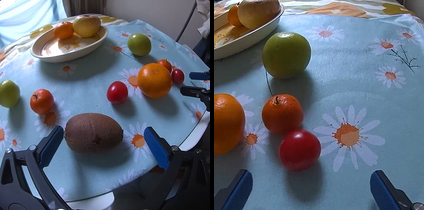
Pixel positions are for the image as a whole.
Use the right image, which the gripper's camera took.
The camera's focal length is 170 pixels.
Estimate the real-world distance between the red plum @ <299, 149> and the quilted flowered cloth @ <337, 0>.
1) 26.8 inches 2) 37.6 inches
2
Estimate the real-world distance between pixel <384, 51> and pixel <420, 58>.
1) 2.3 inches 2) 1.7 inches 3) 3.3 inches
1
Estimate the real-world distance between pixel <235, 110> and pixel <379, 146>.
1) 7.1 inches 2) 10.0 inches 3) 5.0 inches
3
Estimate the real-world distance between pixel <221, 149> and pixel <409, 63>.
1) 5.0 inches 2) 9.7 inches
2
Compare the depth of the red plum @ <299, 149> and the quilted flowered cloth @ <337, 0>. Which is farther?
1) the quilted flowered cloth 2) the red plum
1
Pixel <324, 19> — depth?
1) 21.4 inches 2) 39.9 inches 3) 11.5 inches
3
